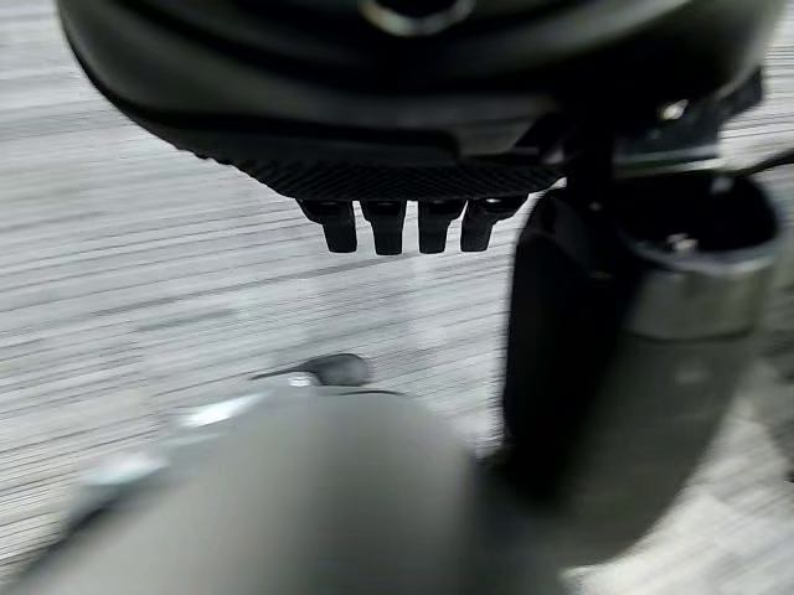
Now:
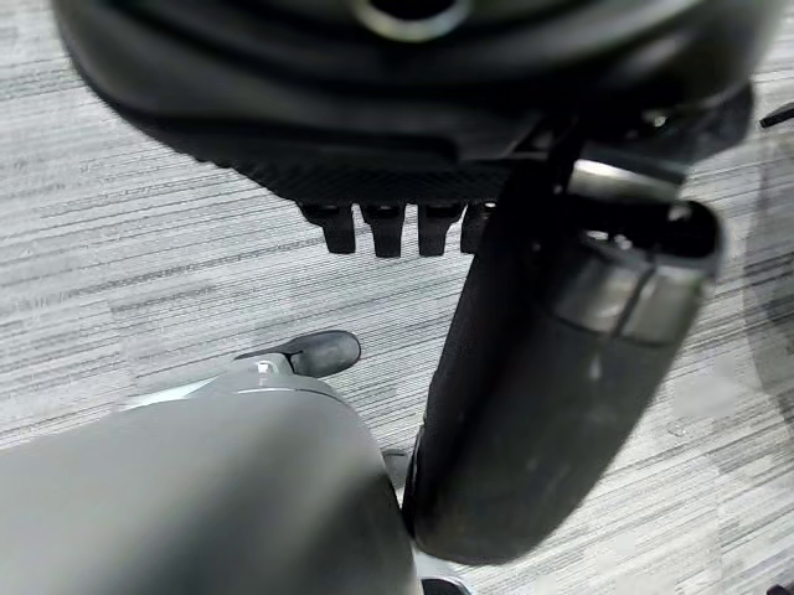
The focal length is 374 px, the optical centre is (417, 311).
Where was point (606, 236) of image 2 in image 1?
on the gripper
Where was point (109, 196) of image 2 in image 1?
[141, 224]
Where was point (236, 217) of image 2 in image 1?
[260, 246]
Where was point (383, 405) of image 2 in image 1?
hidden
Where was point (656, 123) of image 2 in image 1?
on the gripper
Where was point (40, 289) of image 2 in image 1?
[66, 309]
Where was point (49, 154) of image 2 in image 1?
[86, 183]
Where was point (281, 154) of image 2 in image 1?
on the gripper
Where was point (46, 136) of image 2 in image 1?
[85, 167]
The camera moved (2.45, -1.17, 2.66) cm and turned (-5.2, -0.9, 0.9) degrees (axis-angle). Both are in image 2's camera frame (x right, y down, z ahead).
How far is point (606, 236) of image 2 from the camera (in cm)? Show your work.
In image 1: it moves with the camera, so can't triangulate
Depth by eye ≈ 4.8 cm
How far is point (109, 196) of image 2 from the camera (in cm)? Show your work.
In image 1: (141, 224)
Lens distortion: small
Corrected for the turn = (141, 224) rotated by (5.2, 0.9, -0.9) degrees = (142, 193)
Disparity in x = 142 − 109 = 33 px
Pixels from centre = 142 − 417 = -275 px
Depth = (focal length × move right − pixels from centre × move ahead) / disparity = (374 × 2.45 − (-275) × 2.66) / 33 = (916.3 − (-731.5)) / 33 = 1647.8 / 33 = 49.9 cm
